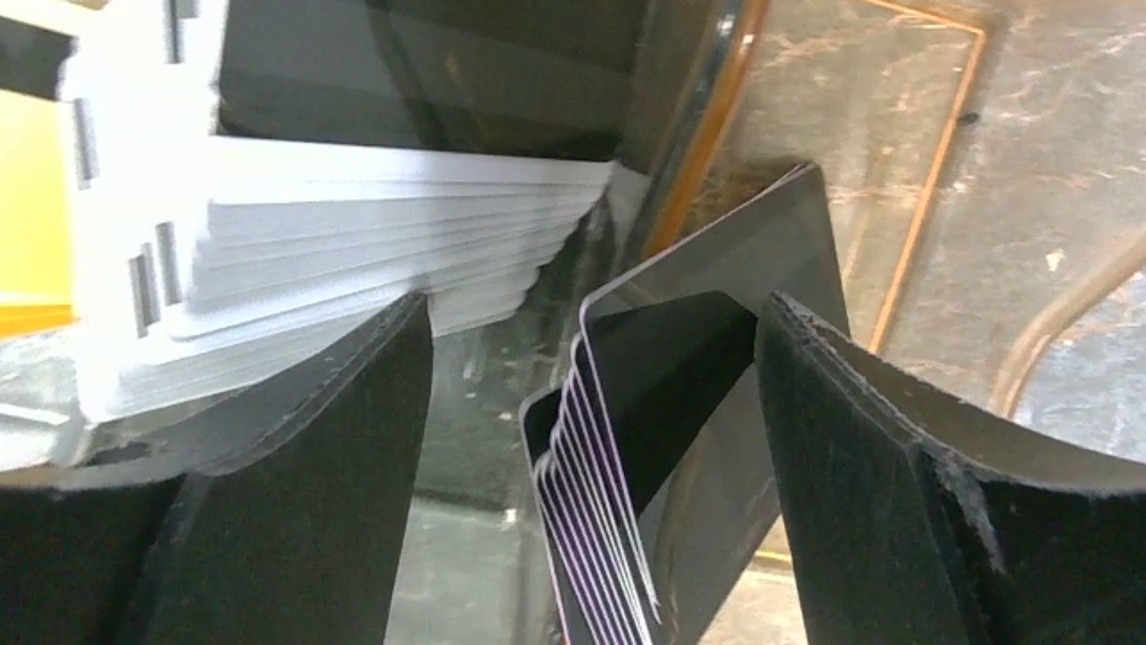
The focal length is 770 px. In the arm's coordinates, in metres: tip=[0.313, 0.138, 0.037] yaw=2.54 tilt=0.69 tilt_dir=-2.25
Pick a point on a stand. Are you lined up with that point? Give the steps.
Stand: pixel (1096, 113)
Spot straight below the gripper: (592, 308)
Error right in the picture ≈ 0.121 m
Error up in the picture ≈ 0.036 m
Picture right, in the arm's axes = (cos(yaw), sin(yaw)) = (cos(2.54), sin(2.54)) = (-0.824, 0.566)
Picture up, in the arm's axes = (-sin(yaw), cos(yaw)) = (-0.566, -0.824)
Move = error right · picture right + error up · picture up = 0.121 · (-0.824, 0.566) + 0.036 · (-0.566, -0.824) = (-0.120, 0.039) m
Goal = tip + move = (0.313, 0.138) + (-0.120, 0.039) = (0.193, 0.177) m
Length of the move = √((-0.120)² + 0.039²) = 0.126 m
Lined up (within 0.02 m)? 0.126 ≥ 0.02, so no
